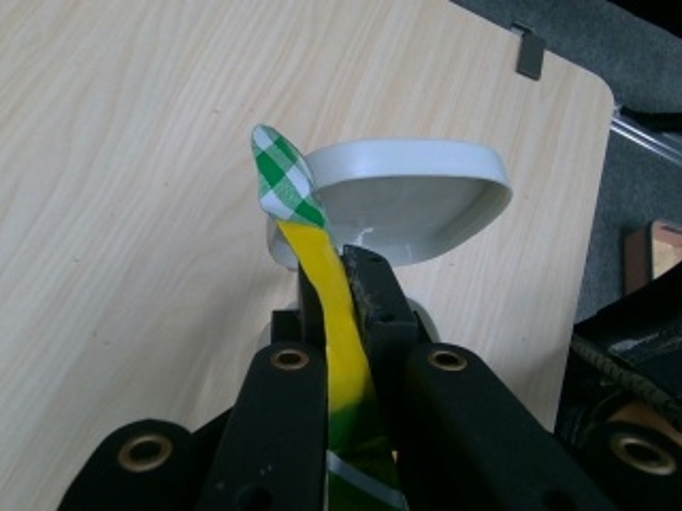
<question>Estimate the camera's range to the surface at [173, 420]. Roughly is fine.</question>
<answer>25 centimetres</answer>
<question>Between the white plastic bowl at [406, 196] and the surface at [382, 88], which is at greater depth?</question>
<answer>the surface at [382, 88]</answer>
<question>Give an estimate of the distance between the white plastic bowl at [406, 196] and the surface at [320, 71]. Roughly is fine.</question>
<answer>23 centimetres</answer>
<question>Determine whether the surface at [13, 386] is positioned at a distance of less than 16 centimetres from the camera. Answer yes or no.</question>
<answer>no</answer>
